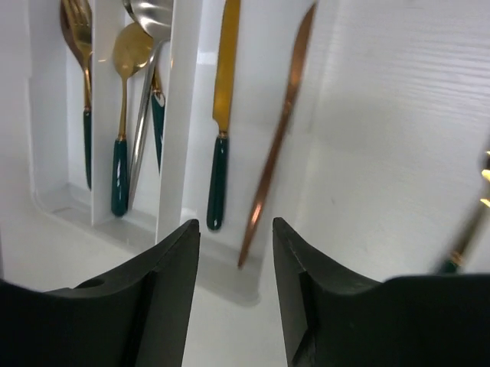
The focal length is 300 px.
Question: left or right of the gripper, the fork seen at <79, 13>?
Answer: left

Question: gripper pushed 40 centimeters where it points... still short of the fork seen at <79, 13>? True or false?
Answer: false

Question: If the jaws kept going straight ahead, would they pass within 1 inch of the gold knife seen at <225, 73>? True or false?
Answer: true

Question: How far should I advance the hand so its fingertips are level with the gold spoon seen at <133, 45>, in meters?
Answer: approx. 0.175 meters

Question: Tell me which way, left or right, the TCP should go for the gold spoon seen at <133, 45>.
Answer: left

